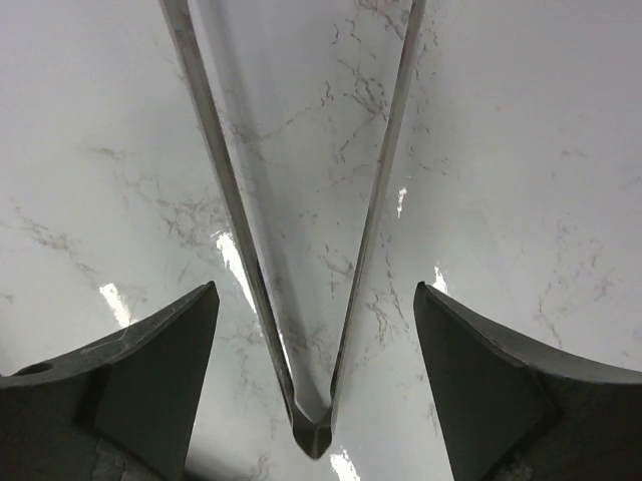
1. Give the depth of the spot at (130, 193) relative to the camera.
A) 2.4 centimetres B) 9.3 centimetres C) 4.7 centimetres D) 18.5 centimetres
D)
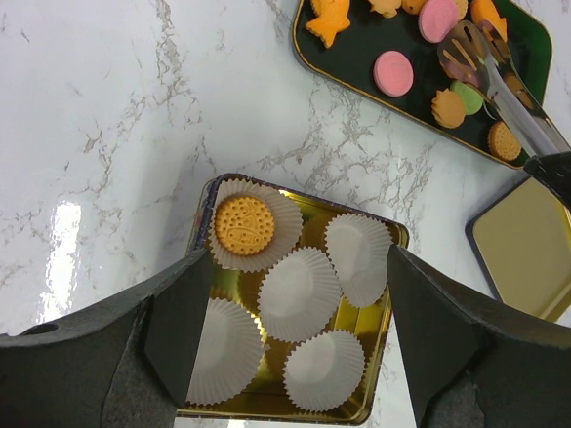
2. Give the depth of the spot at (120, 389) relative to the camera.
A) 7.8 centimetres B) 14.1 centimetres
A)
